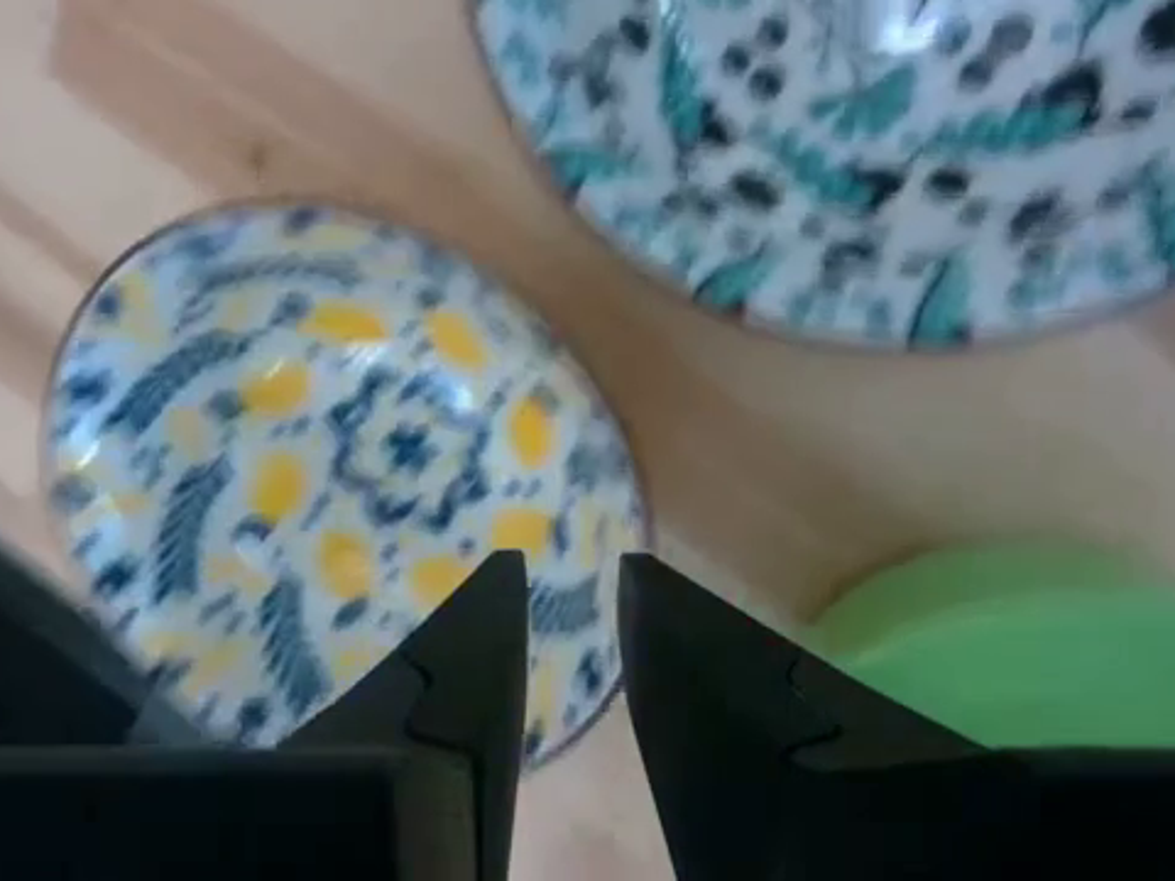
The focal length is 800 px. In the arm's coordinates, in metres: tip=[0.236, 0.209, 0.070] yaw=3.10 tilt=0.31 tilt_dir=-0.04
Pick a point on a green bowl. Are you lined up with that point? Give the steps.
Green bowl: at (1004, 666)
Spot straight below the gripper: (647, 414)
Gap right in the picture ≈ 0.071 m
Gap up in the picture ≈ -0.029 m
Picture right, in the arm's axes = (cos(yaw), sin(yaw)) = (cos(3.10), sin(3.10)) = (-0.999, 0.042)
Picture up, in the arm's axes = (-sin(yaw), cos(yaw)) = (-0.042, -0.999)
Move = gap right × picture right + gap up × picture up = 0.071 × (-0.999, 0.042) + (-0.029) × (-0.042, -0.999) = (-0.070, 0.032) m
Goal = tip + move = (0.236, 0.209) + (-0.070, 0.032) = (0.166, 0.241) m
Length of the move = √((-0.070)² + 0.032²) = 0.077 m
Lined up (within 0.02 m)? 0.077 ≥ 0.02, so no
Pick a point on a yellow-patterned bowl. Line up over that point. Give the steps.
Yellow-patterned bowl: at (351, 478)
Spot straight below the gripper: (647, 414)
Gap right in the picture ≈ -0.068 m
Gap up in the picture ≈ -0.019 m
Picture right, in the arm's axes = (cos(yaw), sin(yaw)) = (cos(3.10), sin(3.10)) = (-0.999, 0.042)
Picture up, in the arm's axes = (-sin(yaw), cos(yaw)) = (-0.042, -0.999)
Move = gap right × picture right + gap up × picture up = -0.068 × (-0.999, 0.042) + (-0.019) × (-0.042, -0.999) = (0.069, 0.016) m
Goal = tip + move = (0.236, 0.209) + (0.069, 0.016) = (0.305, 0.225) m
Length of the move = √(0.069² + 0.016²) = 0.071 m
Lined up to begin with (within 0.02 m)? 0.071 ≥ 0.02, so no
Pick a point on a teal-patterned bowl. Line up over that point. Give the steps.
Teal-patterned bowl: at (884, 148)
Spot straight below the gripper: (647, 414)
Gap right in the picture ≈ 0.040 m
Gap up in the picture ≈ 0.058 m
Picture right, in the arm's axes = (cos(yaw), sin(yaw)) = (cos(3.10), sin(3.10)) = (-0.999, 0.042)
Picture up, in the arm's axes = (-sin(yaw), cos(yaw)) = (-0.042, -0.999)
Move = gap right × picture right + gap up × picture up = 0.040 × (-0.999, 0.042) + 0.058 × (-0.042, -0.999) = (-0.042, -0.056) m
Goal = tip + move = (0.236, 0.209) + (-0.042, -0.056) = (0.194, 0.153) m
Length of the move = √((-0.042)² + (-0.056)²) = 0.070 m
Lined up to begin with (within 0.02 m)? 0.070 ≥ 0.02, so no
